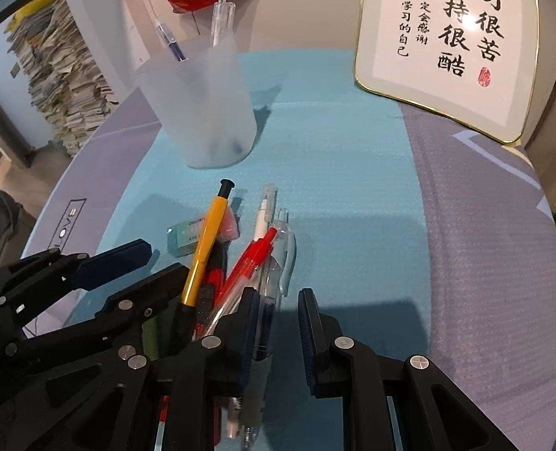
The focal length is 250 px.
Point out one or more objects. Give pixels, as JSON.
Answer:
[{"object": "clear pen", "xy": [278, 262]}]

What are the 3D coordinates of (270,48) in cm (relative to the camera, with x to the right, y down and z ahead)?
(-1.9, -43.1, 49.2)

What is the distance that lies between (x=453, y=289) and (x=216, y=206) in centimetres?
15.0

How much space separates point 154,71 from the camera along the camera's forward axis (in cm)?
11.5

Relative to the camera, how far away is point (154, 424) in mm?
49

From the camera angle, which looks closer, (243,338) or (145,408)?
(145,408)

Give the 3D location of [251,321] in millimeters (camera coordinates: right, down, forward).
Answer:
(-11, 38, 93)

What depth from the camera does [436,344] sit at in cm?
10.2

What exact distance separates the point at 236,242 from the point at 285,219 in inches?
1.35

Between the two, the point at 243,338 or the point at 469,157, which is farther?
the point at 469,157

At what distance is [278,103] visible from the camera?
9.04 inches

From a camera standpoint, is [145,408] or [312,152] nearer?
[145,408]

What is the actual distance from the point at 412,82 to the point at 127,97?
439mm

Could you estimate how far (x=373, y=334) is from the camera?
112 millimetres

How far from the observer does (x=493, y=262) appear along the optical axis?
116 mm

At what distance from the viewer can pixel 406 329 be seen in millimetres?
110

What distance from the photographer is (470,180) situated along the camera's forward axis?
0.149 metres

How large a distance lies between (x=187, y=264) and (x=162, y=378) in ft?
0.312
